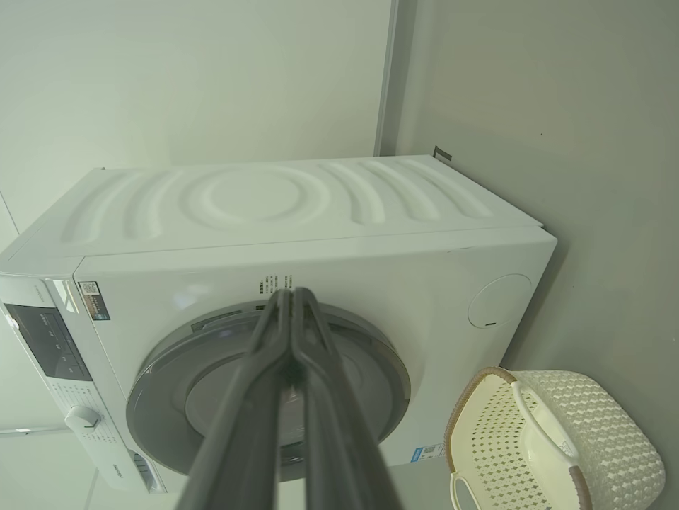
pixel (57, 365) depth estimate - 40 centimeters
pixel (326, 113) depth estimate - 89 centimeters
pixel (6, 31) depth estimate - 62 centimeters
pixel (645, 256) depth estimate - 38 centimeters
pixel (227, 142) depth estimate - 85 centimeters
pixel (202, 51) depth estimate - 76 centimeters
